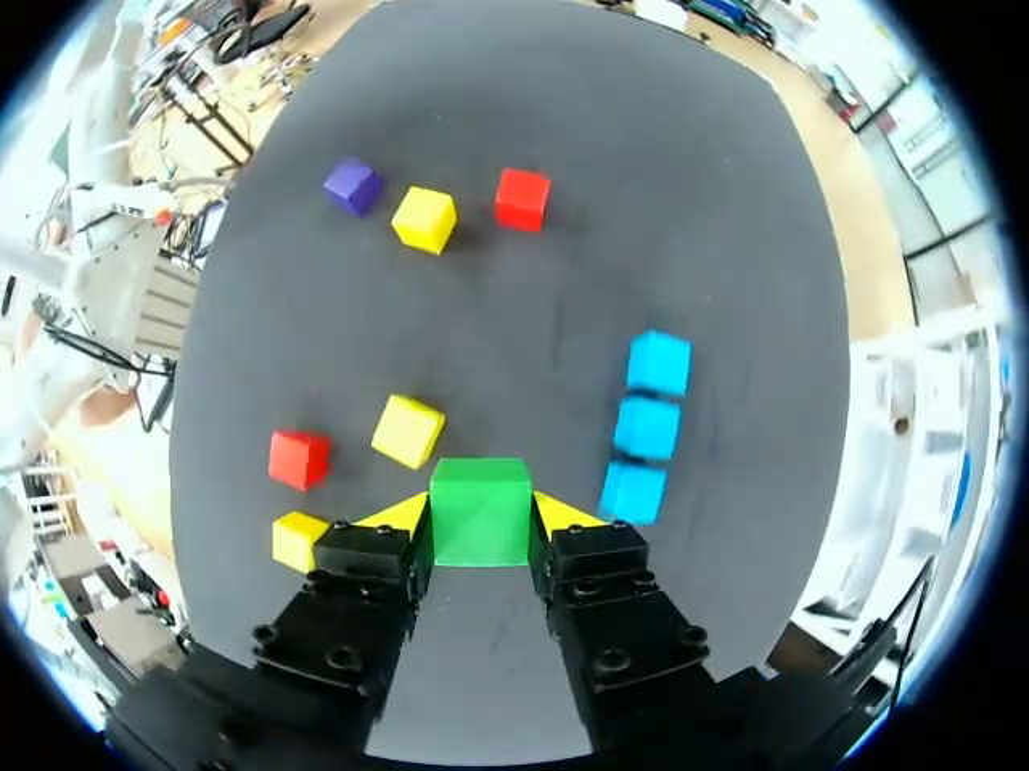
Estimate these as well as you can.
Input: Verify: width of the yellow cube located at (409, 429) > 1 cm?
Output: yes
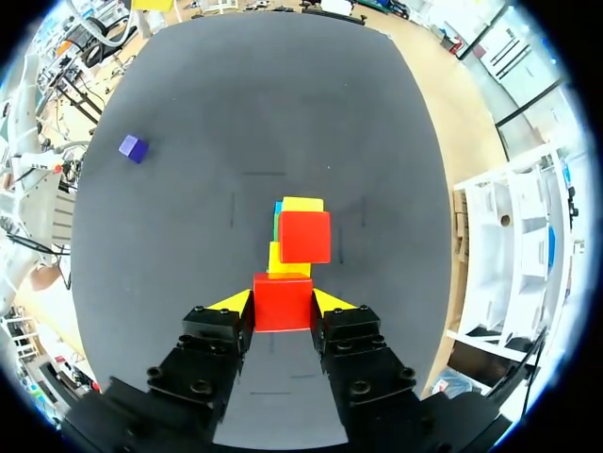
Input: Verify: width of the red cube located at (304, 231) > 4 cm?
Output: no
